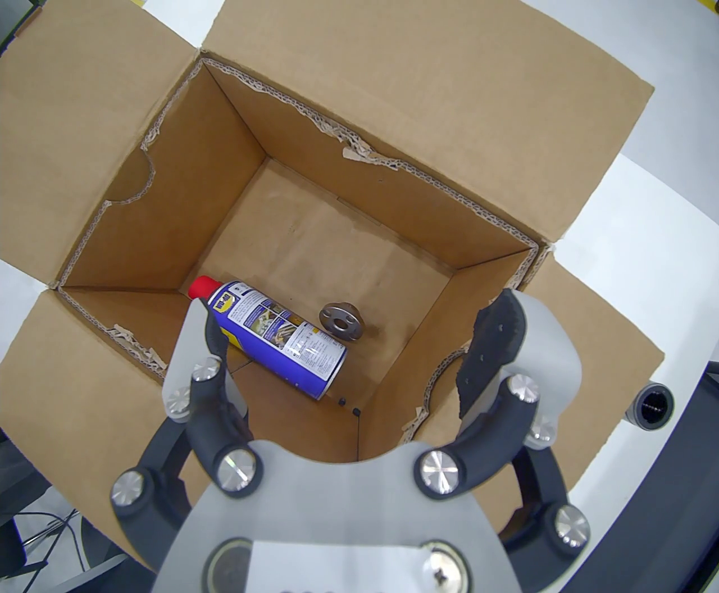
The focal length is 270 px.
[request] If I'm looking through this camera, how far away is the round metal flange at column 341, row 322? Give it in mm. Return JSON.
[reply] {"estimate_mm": 315}
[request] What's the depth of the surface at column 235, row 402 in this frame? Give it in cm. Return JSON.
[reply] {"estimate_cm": 8.5}
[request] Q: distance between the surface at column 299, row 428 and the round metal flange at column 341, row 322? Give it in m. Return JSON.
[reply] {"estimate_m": 0.121}
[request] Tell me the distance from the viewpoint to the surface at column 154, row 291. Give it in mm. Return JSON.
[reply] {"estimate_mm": 307}
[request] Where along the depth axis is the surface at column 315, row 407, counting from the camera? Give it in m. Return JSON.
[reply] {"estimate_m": 0.290}
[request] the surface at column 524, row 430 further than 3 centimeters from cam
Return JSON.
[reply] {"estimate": true}
